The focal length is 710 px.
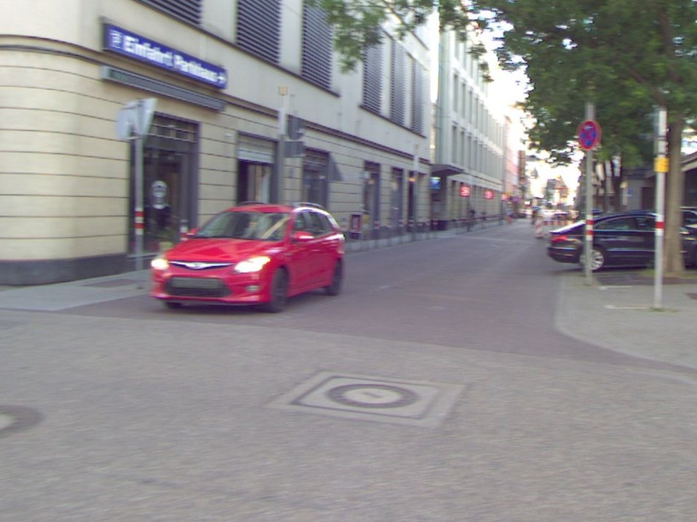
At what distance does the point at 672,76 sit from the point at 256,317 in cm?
1074

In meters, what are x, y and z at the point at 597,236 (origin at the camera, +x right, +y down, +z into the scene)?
(6.20, -0.60, 17.48)

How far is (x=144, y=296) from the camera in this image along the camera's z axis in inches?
439

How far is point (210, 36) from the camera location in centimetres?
1831

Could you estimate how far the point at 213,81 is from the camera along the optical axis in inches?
722

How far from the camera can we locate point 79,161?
45.1 ft

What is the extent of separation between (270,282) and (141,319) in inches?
70.5

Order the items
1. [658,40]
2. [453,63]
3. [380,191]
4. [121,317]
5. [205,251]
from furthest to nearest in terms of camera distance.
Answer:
[453,63] → [380,191] → [658,40] → [205,251] → [121,317]

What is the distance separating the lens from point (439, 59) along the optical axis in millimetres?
52397

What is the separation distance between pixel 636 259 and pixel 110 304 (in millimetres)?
13448

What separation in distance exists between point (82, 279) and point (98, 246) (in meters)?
1.24

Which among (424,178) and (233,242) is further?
(424,178)

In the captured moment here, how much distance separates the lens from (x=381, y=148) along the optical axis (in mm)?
34928

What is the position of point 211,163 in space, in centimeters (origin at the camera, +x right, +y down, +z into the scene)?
(-357, -248, 1868)

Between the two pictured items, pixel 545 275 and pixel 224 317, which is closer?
pixel 224 317

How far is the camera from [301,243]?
1098 centimetres

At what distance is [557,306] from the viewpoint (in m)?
10.6

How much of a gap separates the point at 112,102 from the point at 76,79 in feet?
3.55

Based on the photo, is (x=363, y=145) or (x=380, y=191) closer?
(x=363, y=145)

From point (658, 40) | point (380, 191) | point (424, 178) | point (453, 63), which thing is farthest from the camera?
point (453, 63)

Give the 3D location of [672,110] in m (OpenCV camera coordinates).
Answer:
(6.89, -3.06, 14.67)

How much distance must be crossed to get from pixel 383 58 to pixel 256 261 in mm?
27406

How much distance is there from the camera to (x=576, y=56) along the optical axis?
542 inches
